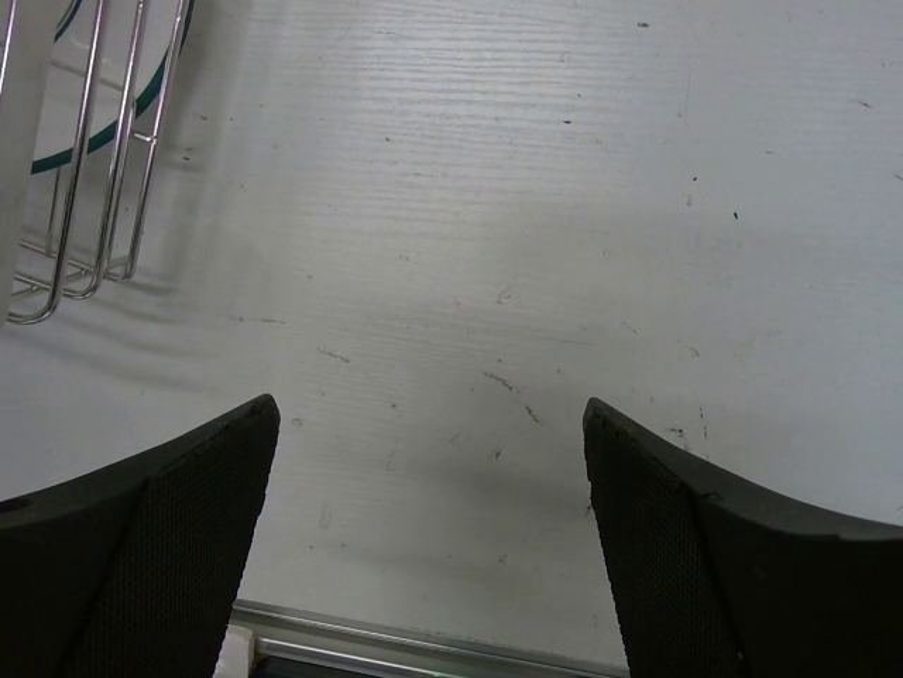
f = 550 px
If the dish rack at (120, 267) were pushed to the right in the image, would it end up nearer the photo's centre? yes
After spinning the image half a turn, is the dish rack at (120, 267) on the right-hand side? yes
